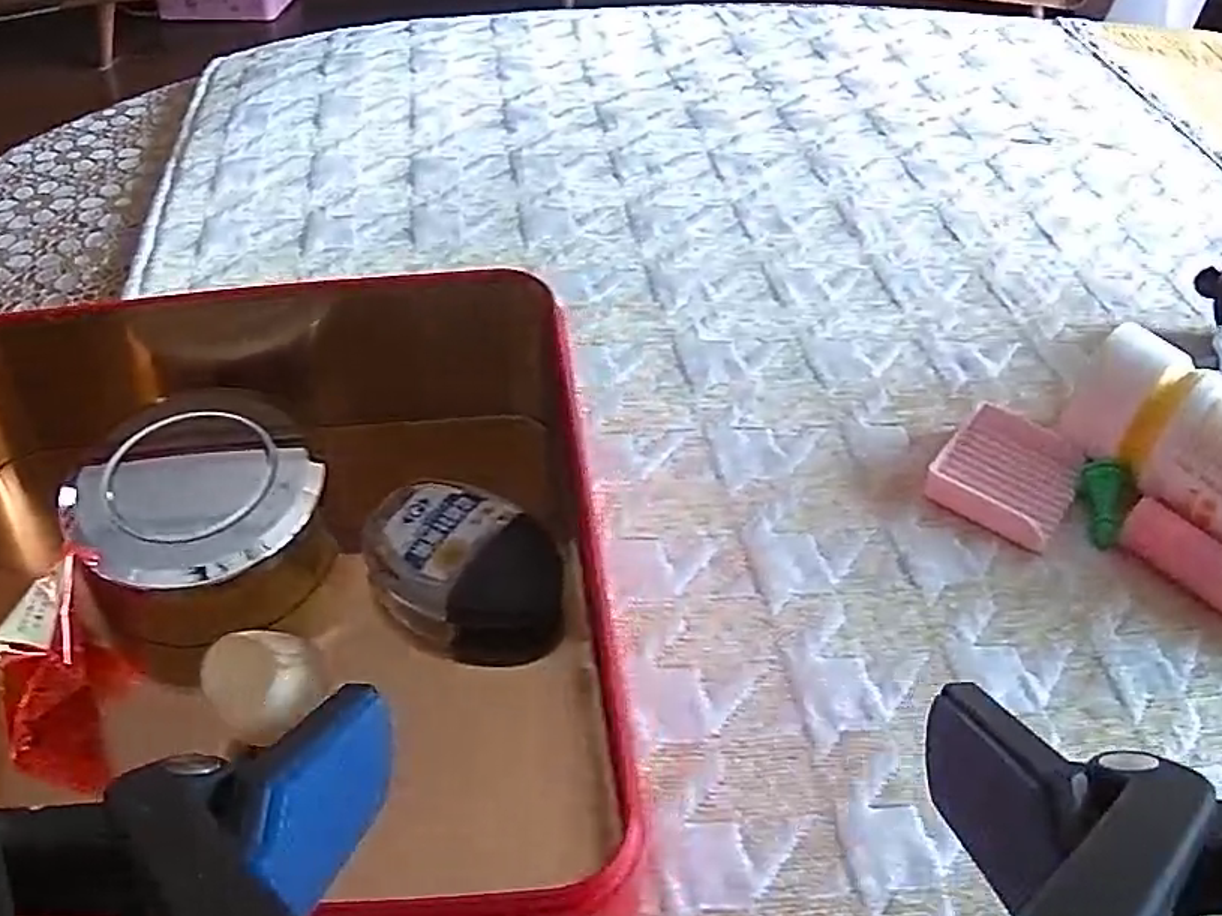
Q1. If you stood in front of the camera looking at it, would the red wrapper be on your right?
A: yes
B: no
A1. A

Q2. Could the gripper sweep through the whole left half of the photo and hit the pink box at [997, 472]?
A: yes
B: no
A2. B

